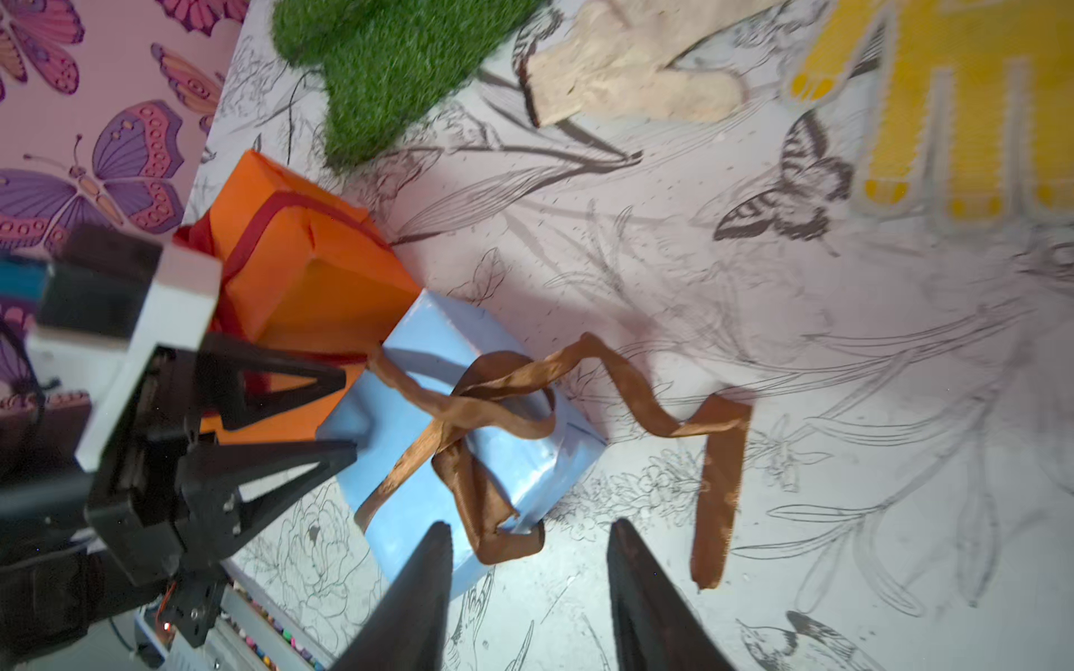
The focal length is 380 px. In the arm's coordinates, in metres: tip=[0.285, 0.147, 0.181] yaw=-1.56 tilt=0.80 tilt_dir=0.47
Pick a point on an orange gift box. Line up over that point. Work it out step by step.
Orange gift box: pixel (303, 261)
Spot straight below the gripper: (637, 472)
Error right in the picture ≈ -0.187 m
Error up in the picture ≈ 0.122 m
Picture right, in the arm's axes = (cos(yaw), sin(yaw)) = (cos(-1.56), sin(-1.56)) = (0.011, -1.000)
Picture up, in the arm's axes = (-sin(yaw), cos(yaw)) = (1.000, 0.011)
Move = error right · picture right + error up · picture up = -0.187 · (0.011, -1.000) + 0.122 · (1.000, 0.011) = (0.120, 0.188) m
Goal = tip + move = (0.285, 0.147) + (0.120, 0.188) = (0.405, 0.335) m
Distance to move = √(0.120² + 0.188²) = 0.223 m
Lined up before moving (within 0.02 m)? 0.223 ≥ 0.02, so no
